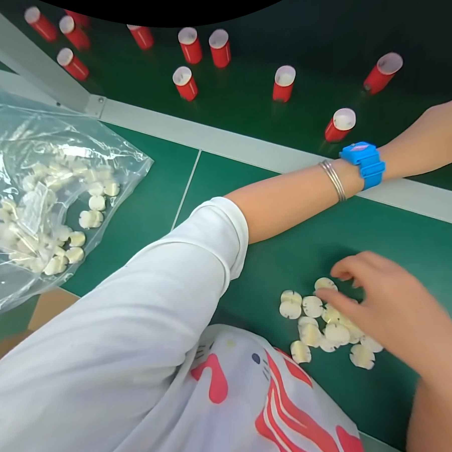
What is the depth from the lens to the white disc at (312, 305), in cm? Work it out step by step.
Edge pixels: (312, 295), (312, 318)
True size parallel to the image plane: about 3.0 cm
Size in pixels = 318 - 295 = 23 px
Focal length: about 200 px
Depth = focal length * true size / size in pixels = 200 * 3.0 / 23 = 26.1 cm
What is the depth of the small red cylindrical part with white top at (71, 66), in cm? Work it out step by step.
Edge pixels: (59, 51), (87, 78)
True size parallel to the image plane: about 7.0 cm
Size in pixels = sqrt((87 - 59)^2 + (78 - 51)^2) = 39 px
Depth = focal length * true size / size in pixels = 200 * 7.0 / 39 = 35.9 cm
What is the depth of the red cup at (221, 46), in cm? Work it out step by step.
Edge pixels: (218, 28), (222, 68)
True size parallel to the image plane: about 6.4 cm
Size in pixels = sqrt((222 - 218)^2 + (68 - 28)^2) = 40 px
Depth = focal length * true size / size in pixels = 200 * 6.4 / 40 = 32.0 cm
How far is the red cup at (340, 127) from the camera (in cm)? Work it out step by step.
Edge pixels: (350, 108), (331, 142)
True size parallel to the image plane: about 5.6 cm
Size in pixels = sqrt((350 - 331)^2 + (142 - 108)^2) = 39 px
Depth = focal length * true size / size in pixels = 200 * 5.6 / 39 = 28.7 cm
